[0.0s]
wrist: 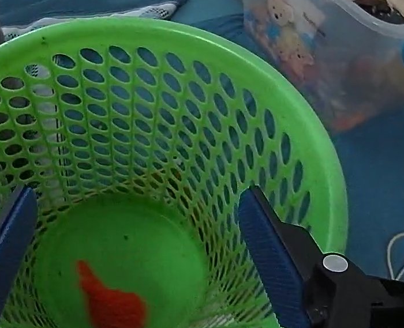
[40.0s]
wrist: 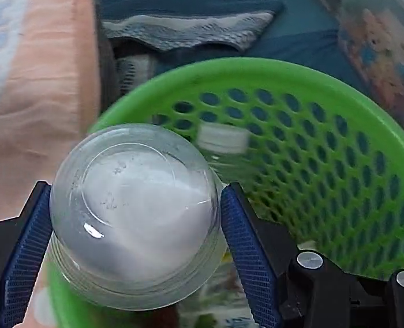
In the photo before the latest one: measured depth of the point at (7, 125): 25 cm
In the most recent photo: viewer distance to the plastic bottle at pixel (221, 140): 28 cm
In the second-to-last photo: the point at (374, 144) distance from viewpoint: 59 cm
